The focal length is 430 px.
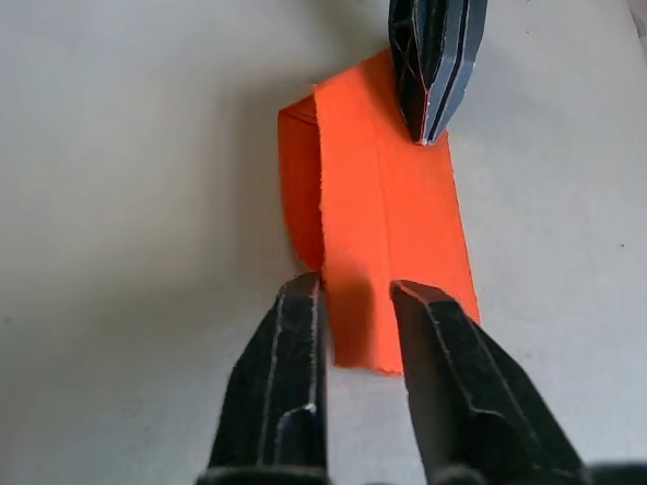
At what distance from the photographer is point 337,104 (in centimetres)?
13.2

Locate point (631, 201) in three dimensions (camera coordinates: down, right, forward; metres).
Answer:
(-0.022, 0.164, 0.222)

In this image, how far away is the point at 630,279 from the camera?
20.0 centimetres

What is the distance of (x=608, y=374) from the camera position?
172mm

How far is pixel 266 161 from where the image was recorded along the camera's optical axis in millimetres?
128

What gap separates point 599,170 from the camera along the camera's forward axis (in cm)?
21.9

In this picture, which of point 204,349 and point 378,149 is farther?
point 378,149

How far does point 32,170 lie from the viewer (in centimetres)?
9.5

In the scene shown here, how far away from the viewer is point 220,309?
107mm

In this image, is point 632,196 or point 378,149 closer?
point 378,149

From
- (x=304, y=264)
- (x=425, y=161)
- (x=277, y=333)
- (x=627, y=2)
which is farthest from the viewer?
(x=627, y=2)

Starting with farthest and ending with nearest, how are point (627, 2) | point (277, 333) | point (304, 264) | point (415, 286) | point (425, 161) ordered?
point (627, 2) > point (425, 161) > point (304, 264) > point (415, 286) > point (277, 333)

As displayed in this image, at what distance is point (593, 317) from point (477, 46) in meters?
0.12

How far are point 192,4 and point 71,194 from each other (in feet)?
0.25

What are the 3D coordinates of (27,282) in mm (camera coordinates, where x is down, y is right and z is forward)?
(8, -61, 88)

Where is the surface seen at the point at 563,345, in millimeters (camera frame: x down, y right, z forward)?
(41, 94, 166)

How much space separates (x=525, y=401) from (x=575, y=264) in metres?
0.15

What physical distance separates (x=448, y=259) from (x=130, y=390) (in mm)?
103

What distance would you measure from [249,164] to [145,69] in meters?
0.04

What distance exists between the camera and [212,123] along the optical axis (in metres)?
0.12

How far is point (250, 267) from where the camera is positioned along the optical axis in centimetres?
11.4

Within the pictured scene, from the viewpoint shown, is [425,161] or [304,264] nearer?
[304,264]
